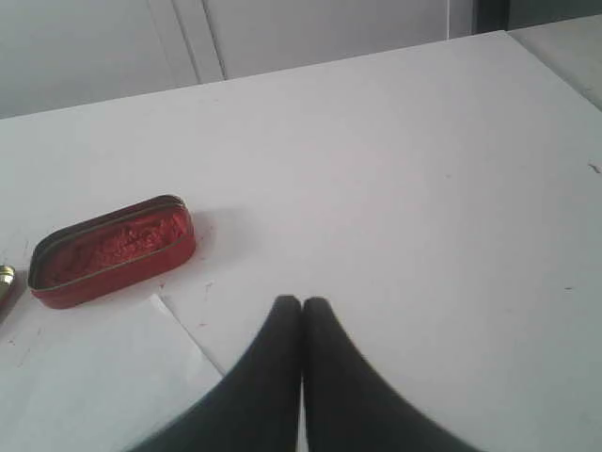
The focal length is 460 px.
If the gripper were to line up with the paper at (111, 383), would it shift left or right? left
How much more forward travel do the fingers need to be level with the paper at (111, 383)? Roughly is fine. 6 inches
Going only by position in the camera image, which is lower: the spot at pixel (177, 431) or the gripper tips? the spot at pixel (177, 431)
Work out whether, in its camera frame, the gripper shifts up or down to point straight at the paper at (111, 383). down
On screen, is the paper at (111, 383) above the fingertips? no
